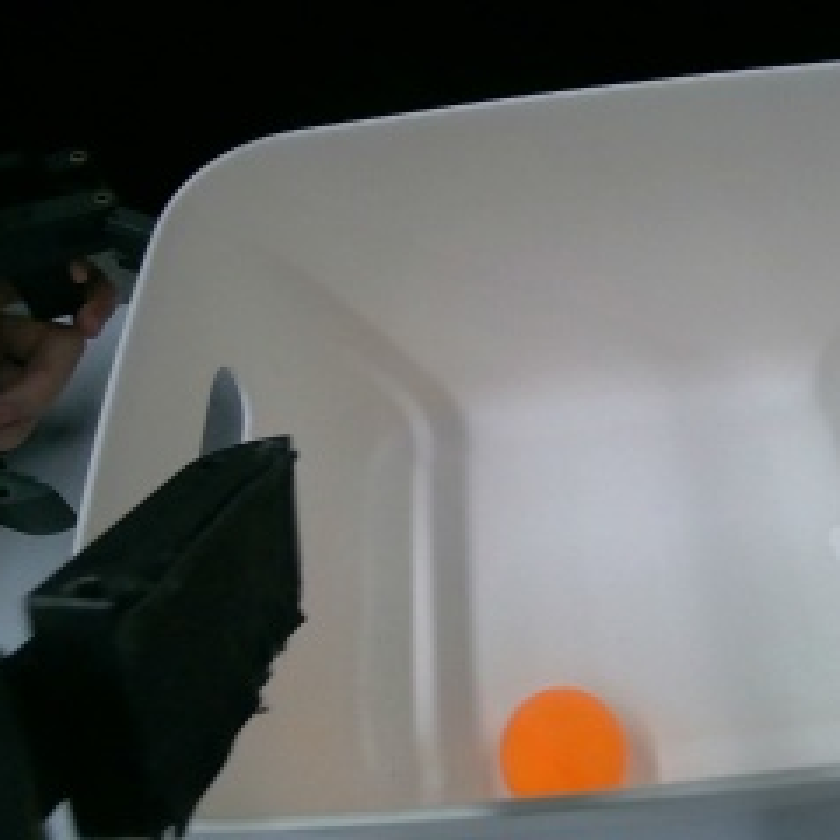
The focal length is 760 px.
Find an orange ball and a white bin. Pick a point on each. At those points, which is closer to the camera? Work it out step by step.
Orange ball: at (565, 747), depth: about 25.2 cm
White bin: at (621, 323), depth: about 30.3 cm
Depths: 25.2 < 30.3
Closer: orange ball
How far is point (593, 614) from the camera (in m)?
0.289
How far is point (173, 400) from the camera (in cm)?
19.7
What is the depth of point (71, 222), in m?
0.256
